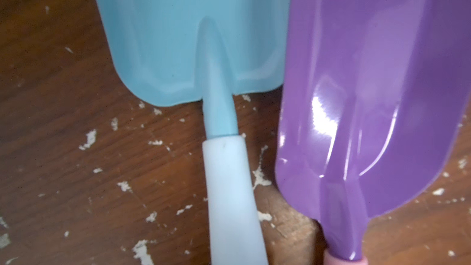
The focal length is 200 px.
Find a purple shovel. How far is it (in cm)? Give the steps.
Location: (389, 35)
Edges: (278, 134), (450, 149)
Size in the image = √((450 - 278)² + (149 - 134)²) = 173 px
Real size ≈ 6.8 cm
Depth = focal length · real size / size in the image = 200 · 6.8 / 173 = 7.9 cm
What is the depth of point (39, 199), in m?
0.09
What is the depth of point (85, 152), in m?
0.09
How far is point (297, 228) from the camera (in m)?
0.10
